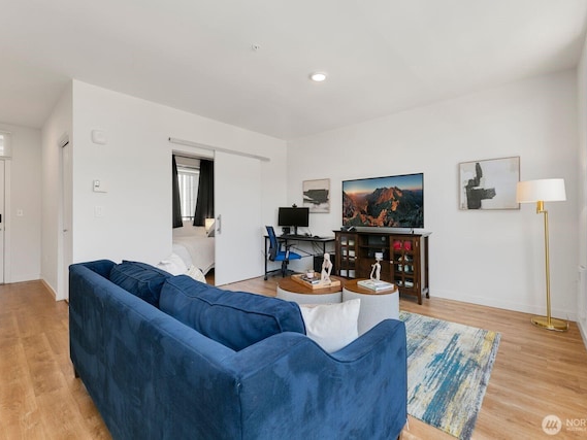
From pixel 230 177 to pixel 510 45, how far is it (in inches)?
150

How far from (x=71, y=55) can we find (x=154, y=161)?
53.1 inches

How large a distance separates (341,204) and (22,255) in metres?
5.29

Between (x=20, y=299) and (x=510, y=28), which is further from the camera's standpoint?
(x=20, y=299)

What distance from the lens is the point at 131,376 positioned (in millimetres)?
1121

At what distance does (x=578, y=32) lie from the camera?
223 cm

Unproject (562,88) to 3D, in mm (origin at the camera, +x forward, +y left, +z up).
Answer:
(2839, -2766, 1354)

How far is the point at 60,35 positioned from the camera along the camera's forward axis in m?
2.42

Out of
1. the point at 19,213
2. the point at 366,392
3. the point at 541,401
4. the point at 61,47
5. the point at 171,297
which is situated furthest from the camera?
the point at 19,213

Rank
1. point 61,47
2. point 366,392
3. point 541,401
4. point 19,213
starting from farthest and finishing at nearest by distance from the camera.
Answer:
point 19,213
point 61,47
point 541,401
point 366,392

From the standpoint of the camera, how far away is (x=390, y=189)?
13.6 ft

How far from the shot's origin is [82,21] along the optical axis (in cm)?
224

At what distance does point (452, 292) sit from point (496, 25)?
2858 millimetres

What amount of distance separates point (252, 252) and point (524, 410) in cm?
408

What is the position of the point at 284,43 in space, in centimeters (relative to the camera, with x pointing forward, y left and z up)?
(247, 7, 150)

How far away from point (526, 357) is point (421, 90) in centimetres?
284

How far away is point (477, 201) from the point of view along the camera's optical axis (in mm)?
3360

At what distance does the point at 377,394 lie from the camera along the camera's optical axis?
1101 millimetres

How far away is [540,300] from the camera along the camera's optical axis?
2974 mm

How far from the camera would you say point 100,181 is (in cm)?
339

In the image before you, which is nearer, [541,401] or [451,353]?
[541,401]

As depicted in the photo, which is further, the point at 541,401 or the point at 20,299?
the point at 20,299

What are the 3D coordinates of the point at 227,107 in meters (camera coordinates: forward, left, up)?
(3.95, 0.88, 1.51)
